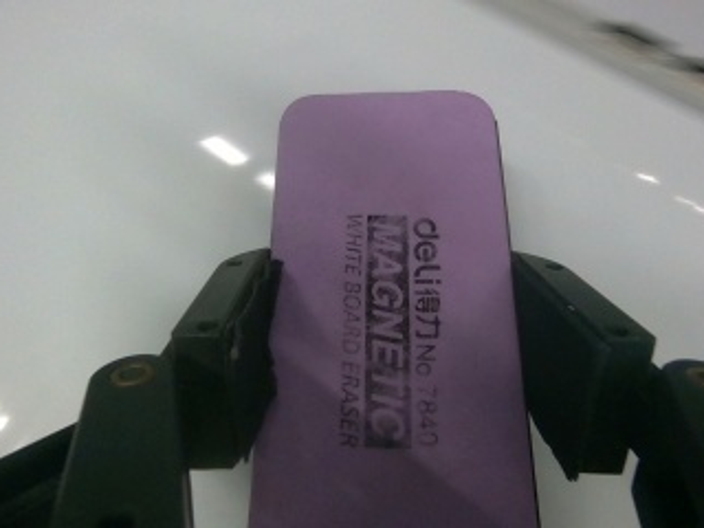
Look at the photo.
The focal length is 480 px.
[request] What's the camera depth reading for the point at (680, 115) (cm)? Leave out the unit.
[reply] 15.1
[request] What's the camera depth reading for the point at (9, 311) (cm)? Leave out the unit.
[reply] 12.1
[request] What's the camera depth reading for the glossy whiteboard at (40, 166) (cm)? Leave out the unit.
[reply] 13.6
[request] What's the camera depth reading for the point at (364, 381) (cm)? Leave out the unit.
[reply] 8.0
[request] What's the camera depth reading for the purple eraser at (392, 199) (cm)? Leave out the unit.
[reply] 9.0
